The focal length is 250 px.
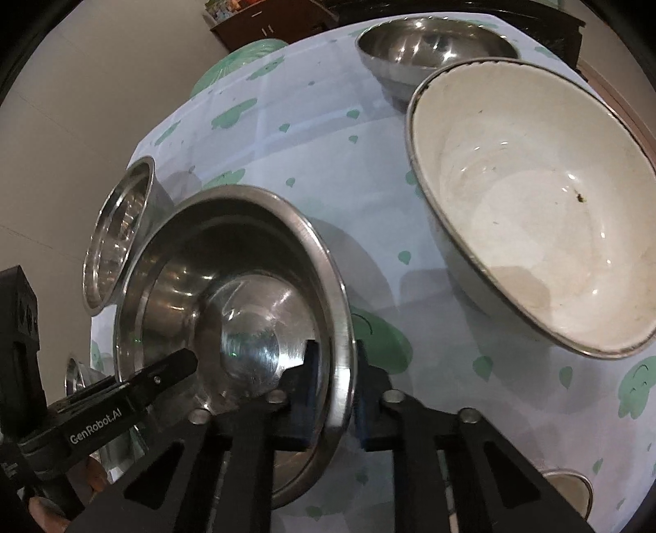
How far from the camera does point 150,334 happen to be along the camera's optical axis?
147mm

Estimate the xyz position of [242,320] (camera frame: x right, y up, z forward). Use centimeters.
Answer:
(-5.8, -2.6, 15.8)

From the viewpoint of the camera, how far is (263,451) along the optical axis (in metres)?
0.05

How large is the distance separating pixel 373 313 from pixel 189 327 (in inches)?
5.22

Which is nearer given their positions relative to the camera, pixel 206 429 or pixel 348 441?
pixel 206 429

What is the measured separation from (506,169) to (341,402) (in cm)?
16.9

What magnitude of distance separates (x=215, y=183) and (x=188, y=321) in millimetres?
132

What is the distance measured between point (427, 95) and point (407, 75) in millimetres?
48

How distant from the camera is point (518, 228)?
4.65 inches

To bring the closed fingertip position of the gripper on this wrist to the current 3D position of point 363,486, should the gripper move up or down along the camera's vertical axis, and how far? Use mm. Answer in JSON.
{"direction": "down", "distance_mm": 83}

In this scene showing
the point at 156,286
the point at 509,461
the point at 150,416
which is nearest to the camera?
the point at 509,461

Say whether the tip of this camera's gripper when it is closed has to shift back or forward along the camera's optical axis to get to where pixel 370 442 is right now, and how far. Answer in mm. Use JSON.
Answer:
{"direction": "back", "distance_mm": 66}

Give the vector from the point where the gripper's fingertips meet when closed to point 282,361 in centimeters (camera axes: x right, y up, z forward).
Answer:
(-3.0, -1.2, 1.5)

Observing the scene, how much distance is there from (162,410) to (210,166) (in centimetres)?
23.0

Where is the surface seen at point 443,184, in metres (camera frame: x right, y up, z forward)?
(0.067, 0.058, 0.131)

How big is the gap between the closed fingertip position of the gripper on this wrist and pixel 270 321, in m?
0.05

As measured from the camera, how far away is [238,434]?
0.06m

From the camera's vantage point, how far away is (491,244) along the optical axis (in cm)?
12.3

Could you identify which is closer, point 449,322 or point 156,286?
point 449,322

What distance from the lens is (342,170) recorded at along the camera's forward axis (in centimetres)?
16.6

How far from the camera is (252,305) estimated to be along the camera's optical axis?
158 millimetres

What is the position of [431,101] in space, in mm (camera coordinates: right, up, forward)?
(48, 87, 91)

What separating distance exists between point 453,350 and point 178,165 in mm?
342

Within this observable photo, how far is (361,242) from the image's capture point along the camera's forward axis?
0.15 metres

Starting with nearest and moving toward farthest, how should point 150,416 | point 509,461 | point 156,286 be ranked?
point 509,461 → point 150,416 → point 156,286

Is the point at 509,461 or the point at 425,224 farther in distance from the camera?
the point at 425,224

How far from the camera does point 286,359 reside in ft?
0.47
